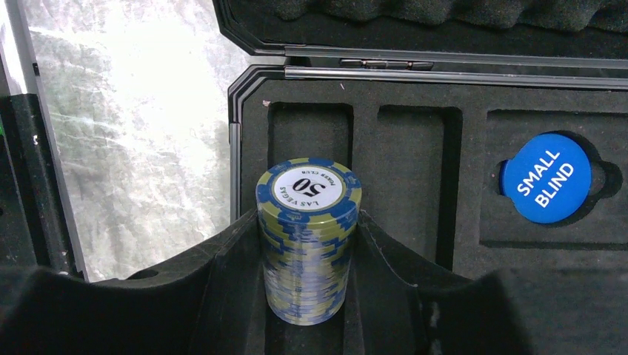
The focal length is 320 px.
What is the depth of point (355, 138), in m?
0.15
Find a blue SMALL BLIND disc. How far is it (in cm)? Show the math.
Pixel: (546, 177)
Edge pixels: (515, 208), (582, 150)
Span in pixels = √((582 - 515)² + (208 - 150)²) = 89 px
True span ≈ 4.7 cm
Depth = focal length · true span / span in pixels = 320 · 4.7 / 89 = 16.9 cm
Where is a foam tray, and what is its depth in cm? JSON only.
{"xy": [474, 259], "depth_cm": 15.7}
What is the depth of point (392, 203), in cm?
17.5
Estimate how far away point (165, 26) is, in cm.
19.4
